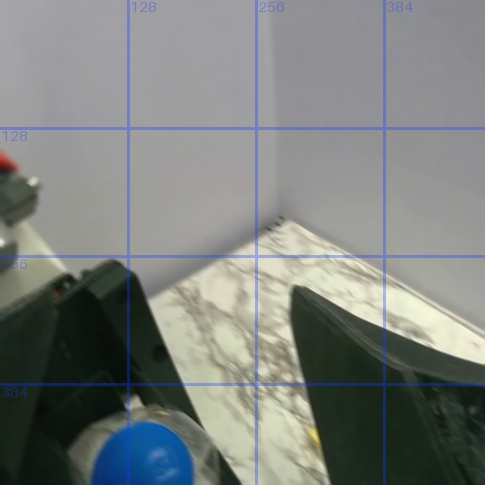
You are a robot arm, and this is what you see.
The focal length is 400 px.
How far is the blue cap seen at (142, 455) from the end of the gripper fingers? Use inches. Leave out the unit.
2.2
